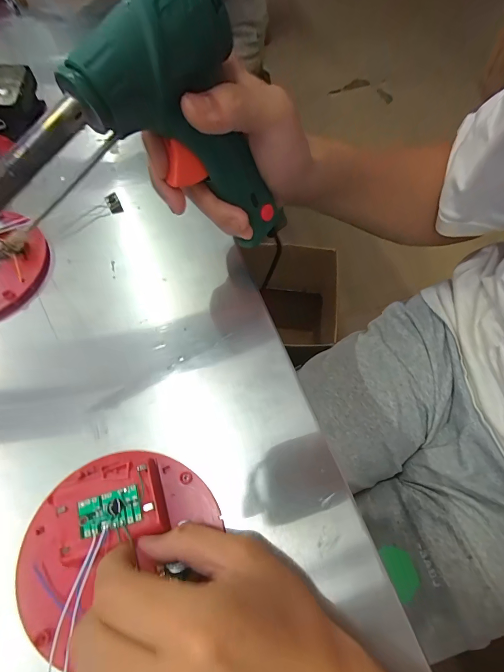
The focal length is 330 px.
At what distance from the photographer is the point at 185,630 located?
0.345ft

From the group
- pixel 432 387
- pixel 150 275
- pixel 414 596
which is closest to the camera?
pixel 414 596

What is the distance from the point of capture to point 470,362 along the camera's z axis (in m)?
0.340

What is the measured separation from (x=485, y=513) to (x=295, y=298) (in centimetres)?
67.2

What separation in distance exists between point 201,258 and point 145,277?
116 millimetres

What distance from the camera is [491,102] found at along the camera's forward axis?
0.305m

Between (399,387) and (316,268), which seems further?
(316,268)

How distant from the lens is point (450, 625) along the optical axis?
25.8 cm

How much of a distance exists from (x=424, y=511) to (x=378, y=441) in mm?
93

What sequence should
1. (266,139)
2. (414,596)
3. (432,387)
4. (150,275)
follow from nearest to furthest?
1. (266,139)
2. (414,596)
3. (432,387)
4. (150,275)

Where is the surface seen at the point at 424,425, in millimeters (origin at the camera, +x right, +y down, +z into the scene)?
(194, 103, 346)

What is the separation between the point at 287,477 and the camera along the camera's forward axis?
1.395ft

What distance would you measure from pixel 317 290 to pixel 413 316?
50.3 centimetres

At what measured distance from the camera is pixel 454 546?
0.287 meters

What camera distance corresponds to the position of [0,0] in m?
0.601

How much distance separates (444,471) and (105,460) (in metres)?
0.333

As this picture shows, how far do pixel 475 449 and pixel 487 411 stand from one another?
0.041 meters

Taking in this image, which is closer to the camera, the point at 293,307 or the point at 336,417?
the point at 336,417

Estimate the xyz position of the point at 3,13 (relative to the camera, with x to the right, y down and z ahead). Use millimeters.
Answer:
(-383, -488, 610)

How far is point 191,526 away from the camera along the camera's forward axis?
0.165m

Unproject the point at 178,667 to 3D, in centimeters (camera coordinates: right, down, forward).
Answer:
(-2.7, 11.9, 10.0)

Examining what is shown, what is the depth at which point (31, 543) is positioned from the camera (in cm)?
19.0

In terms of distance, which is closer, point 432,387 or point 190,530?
point 190,530
